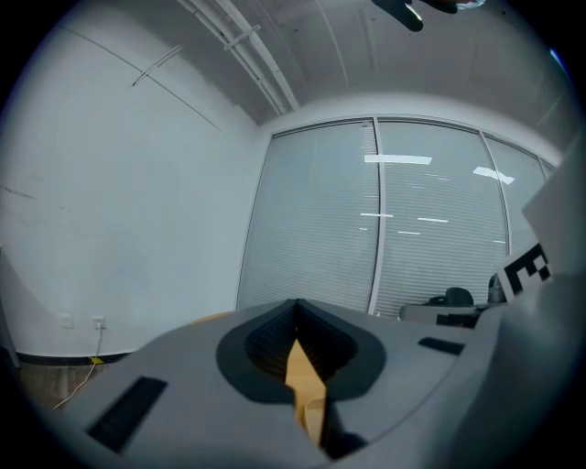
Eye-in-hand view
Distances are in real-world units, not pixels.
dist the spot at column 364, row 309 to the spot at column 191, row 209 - 117.6 cm
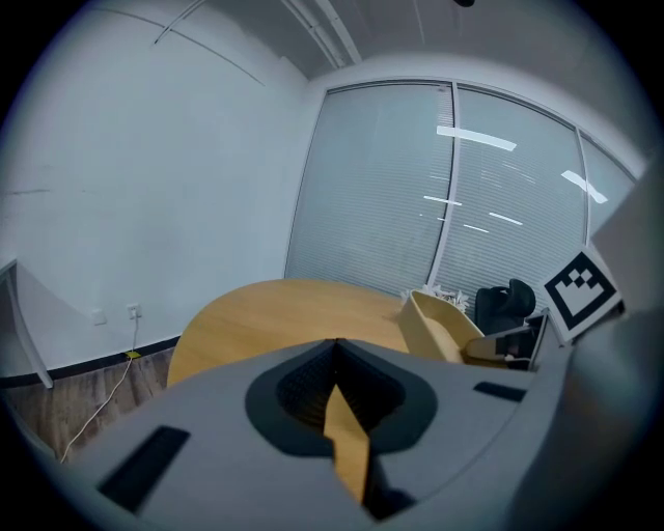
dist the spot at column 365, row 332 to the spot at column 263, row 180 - 98.8 cm
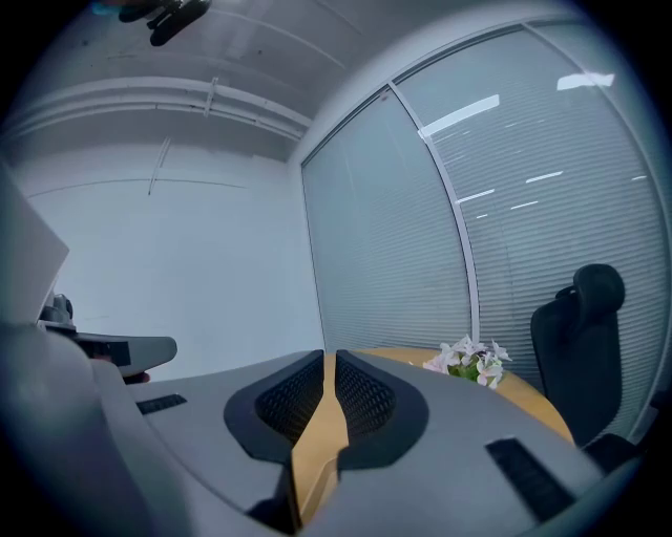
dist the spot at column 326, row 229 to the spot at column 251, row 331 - 81.1 cm
